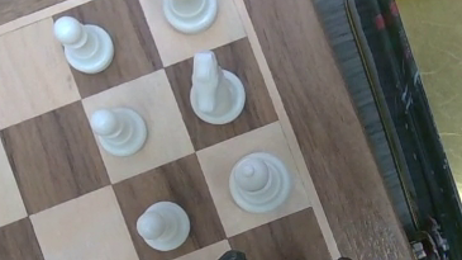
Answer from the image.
the white pawn @ (87, 42) physical width (centimetres):
2.0
